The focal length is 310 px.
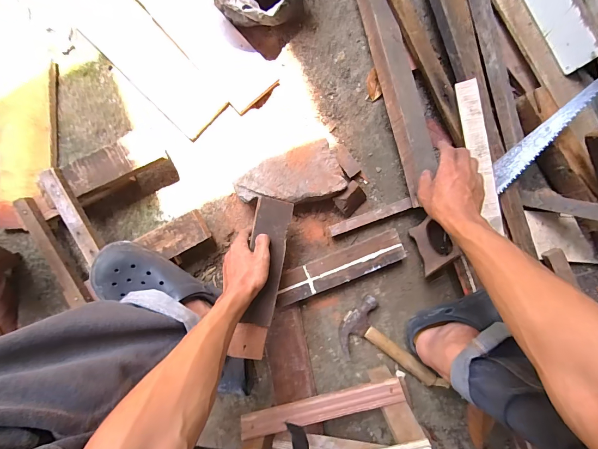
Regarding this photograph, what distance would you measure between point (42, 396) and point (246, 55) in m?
0.64

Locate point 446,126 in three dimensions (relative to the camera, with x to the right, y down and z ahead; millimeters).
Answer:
(289, -191, 613)

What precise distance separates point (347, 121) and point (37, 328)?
59.5cm

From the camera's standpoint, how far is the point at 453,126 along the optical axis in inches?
23.31

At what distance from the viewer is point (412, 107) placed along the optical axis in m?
0.59

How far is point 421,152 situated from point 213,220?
432 millimetres

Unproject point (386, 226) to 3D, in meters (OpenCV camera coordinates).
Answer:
(0.182, 0.004, 0.653)

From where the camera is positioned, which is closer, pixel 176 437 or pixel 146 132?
pixel 176 437

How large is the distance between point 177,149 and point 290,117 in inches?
9.59

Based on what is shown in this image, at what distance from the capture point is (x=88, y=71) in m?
0.66

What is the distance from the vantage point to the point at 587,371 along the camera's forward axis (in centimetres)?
24.1

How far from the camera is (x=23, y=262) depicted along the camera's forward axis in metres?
0.65

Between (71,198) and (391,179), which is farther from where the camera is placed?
(391,179)

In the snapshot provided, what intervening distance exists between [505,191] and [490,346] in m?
0.28

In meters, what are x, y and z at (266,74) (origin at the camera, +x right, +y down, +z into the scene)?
(-0.068, -0.314, 0.658)

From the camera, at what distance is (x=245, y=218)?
65.7cm

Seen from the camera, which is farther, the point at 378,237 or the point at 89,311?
the point at 378,237

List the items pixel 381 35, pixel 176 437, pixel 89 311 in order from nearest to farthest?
pixel 176 437 < pixel 89 311 < pixel 381 35

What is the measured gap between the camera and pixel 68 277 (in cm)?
58.1

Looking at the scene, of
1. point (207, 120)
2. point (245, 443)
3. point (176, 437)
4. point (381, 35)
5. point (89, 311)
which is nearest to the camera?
point (176, 437)

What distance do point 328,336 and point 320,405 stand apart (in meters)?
0.13

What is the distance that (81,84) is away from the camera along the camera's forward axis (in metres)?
0.66

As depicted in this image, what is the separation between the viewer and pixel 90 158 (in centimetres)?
56.0
